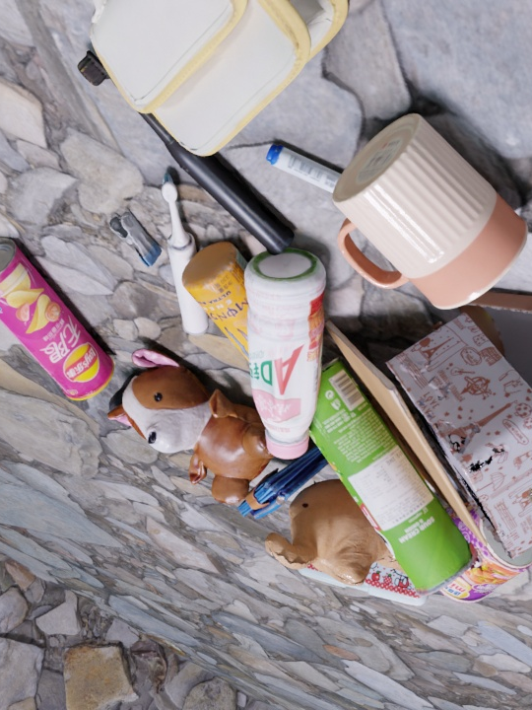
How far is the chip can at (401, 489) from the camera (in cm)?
87.5
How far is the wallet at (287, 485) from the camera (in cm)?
107.9
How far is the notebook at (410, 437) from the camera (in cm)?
83.0
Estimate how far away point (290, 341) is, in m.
0.764
